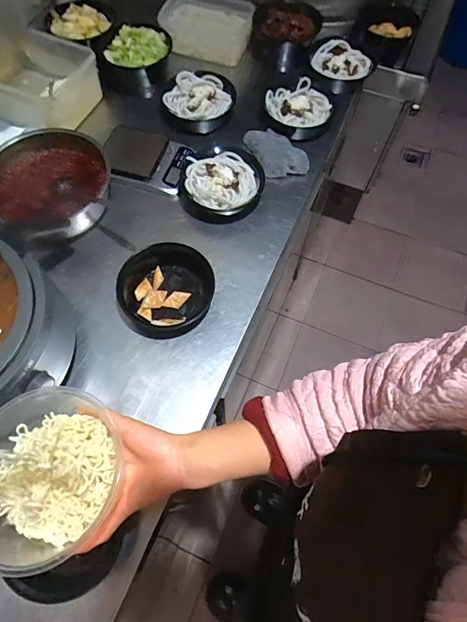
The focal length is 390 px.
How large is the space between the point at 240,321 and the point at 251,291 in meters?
0.069

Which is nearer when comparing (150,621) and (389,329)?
(150,621)

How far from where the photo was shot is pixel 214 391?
0.691m

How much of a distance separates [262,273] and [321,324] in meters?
1.014

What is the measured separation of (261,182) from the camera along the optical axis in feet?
2.790

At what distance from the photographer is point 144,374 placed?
27.08 inches

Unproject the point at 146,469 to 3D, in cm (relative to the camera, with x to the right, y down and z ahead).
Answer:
(-9.6, 17.7, 43.5)

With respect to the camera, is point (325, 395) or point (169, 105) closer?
point (325, 395)

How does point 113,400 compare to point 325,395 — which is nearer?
point 325,395

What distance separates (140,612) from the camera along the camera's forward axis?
3.918ft

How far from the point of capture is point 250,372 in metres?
1.581

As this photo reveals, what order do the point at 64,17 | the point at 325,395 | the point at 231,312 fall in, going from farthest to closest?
the point at 64,17, the point at 231,312, the point at 325,395

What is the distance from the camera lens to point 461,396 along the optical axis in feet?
0.668

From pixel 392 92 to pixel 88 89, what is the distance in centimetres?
93.0

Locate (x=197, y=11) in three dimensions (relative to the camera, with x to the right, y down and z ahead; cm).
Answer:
(-9.5, -78.6, 102.5)

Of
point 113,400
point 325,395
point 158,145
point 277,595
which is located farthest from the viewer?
point 158,145

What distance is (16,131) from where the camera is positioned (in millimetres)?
909

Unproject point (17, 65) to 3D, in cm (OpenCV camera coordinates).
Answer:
(-55.3, -62.7, 100.0)

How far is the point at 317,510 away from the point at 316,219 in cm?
171.2

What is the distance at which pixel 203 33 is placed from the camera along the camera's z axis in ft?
3.229

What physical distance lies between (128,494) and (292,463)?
18.2 centimetres

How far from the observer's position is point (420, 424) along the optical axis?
22.3 centimetres

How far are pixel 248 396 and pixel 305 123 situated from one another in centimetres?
99.8
